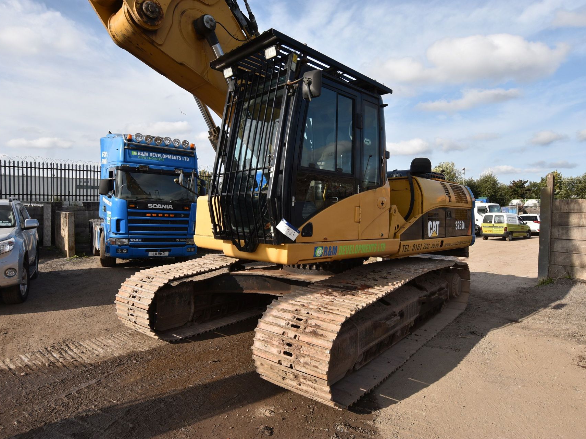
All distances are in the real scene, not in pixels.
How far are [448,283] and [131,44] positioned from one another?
19.1 ft

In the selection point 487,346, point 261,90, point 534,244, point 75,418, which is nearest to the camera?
point 75,418

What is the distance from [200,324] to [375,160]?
304cm

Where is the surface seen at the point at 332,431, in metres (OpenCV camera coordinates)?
(0.30, 1.64, 3.12)

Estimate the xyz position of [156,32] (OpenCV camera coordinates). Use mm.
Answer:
(-1583, -2177, 4725)

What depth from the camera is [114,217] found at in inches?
369

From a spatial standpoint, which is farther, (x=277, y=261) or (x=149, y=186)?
(x=149, y=186)

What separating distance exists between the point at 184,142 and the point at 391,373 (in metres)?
8.28

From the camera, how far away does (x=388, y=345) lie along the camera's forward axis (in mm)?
4717

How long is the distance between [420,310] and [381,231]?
61.6 inches

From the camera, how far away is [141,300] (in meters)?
4.61

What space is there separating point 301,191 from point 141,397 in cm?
231

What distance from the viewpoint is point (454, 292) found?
6.87 m

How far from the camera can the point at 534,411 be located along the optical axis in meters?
3.47

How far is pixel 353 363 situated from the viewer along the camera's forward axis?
151 inches

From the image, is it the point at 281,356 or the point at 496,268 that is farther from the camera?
the point at 496,268

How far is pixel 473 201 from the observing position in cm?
764

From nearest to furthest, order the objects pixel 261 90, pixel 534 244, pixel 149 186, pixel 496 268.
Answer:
pixel 261 90
pixel 149 186
pixel 496 268
pixel 534 244

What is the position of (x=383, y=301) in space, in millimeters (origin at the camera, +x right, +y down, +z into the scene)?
(1030, 932, 4589)

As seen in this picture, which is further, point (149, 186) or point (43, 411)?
point (149, 186)

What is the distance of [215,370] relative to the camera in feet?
13.7

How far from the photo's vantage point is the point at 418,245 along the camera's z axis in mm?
5524

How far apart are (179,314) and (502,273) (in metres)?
9.22
